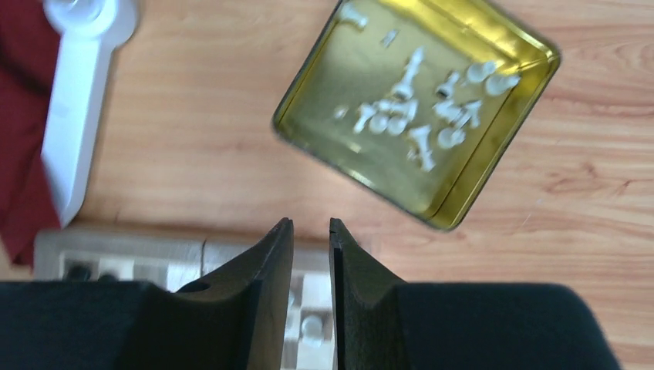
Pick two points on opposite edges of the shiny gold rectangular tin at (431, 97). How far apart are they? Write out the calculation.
Physical span ~ 18.4 cm
Edges: (322, 33), (508, 142)
Span in the image = sqrt((508 - 322)**2 + (142 - 33)**2) = 216 px
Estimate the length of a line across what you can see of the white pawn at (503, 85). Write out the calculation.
Physical span ~ 2.6 cm
Edges: (485, 85), (516, 85)
Span in the image = 516 - 485 = 31 px
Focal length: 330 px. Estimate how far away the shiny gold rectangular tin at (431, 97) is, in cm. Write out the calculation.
Distance = focal length * physical span / span in the image = 330 * 18.4 / 216 = 28.1 cm
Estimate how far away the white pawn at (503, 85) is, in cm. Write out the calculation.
Distance = focal length * physical span / span in the image = 330 * 2.6 / 31 = 27.7 cm
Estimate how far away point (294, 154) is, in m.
0.308
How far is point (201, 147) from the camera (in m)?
0.304
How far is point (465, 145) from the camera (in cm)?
30.4
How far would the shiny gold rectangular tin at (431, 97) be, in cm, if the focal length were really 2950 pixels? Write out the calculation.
Distance = focal length * physical span / span in the image = 2950 * 18.4 / 216 = 251.3 cm
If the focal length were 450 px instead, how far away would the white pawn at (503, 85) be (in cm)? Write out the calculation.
Distance = focal length * physical span / span in the image = 450 * 2.6 / 31 = 37.7 cm
